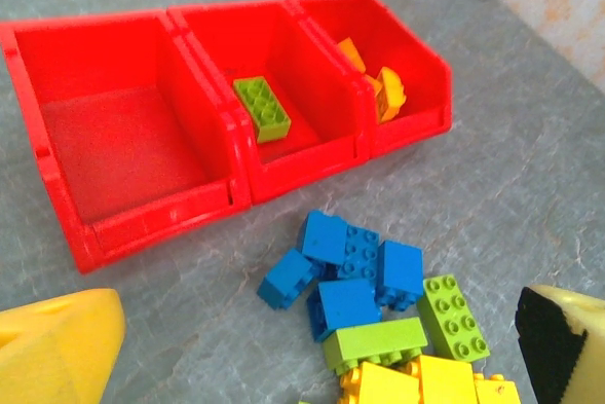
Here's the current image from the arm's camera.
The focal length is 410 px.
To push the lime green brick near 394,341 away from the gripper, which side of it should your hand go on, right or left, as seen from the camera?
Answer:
Left.
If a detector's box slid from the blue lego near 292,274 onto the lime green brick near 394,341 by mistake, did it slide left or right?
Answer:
Right.
